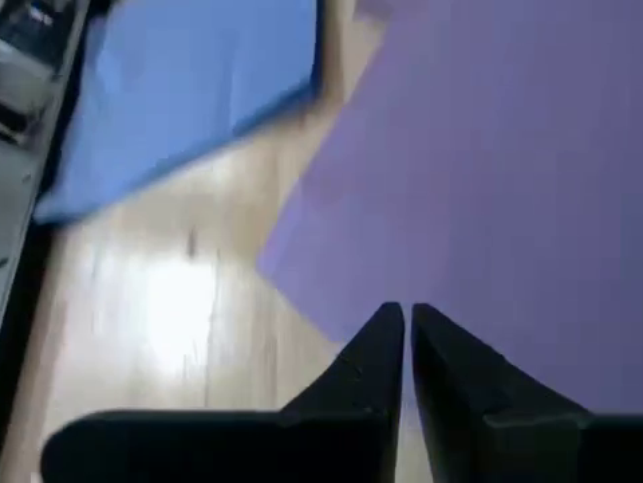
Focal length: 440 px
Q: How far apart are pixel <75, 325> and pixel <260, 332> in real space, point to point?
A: 0.207 m
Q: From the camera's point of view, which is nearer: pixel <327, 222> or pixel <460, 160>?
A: pixel <460, 160>
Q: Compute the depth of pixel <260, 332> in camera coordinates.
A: 0.219 m
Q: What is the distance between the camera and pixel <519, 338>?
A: 0.139 m
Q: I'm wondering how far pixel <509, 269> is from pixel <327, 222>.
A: 0.093 m
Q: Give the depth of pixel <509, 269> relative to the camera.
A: 0.148 m
